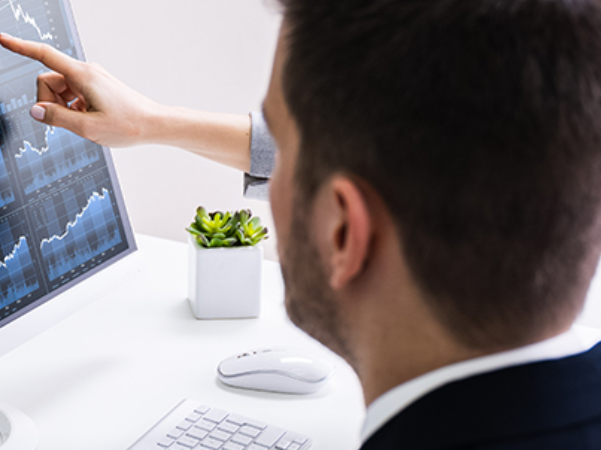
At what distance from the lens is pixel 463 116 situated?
73cm

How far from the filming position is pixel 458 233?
29.6 inches

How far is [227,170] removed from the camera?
288 centimetres

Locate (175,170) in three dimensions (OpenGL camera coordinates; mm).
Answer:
(-249, 107, -2883)

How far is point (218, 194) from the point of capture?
294 cm

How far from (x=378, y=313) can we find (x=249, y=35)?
81.0 inches

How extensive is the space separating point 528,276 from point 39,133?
0.79 metres

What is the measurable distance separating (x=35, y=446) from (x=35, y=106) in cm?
33

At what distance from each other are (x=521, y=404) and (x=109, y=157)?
907 mm

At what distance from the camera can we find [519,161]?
74cm

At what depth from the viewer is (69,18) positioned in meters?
1.50

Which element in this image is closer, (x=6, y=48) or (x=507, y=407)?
(x=507, y=407)

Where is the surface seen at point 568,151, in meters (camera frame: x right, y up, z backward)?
(0.13, 0.04, -0.75)

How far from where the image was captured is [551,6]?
2.44ft

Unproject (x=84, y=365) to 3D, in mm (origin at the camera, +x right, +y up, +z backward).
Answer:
(-239, -155, -1591)

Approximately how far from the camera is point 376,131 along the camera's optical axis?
745mm

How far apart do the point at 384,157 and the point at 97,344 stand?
959 mm

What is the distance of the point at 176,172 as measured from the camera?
9.47ft

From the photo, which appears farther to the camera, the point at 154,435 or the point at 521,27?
the point at 154,435

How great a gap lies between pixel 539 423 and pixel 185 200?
223cm

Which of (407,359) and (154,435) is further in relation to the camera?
(154,435)
